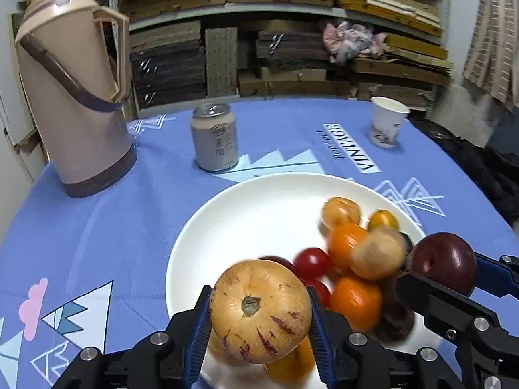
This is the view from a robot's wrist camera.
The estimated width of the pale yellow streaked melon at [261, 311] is 4cm.
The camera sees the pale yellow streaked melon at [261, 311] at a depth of 9cm.
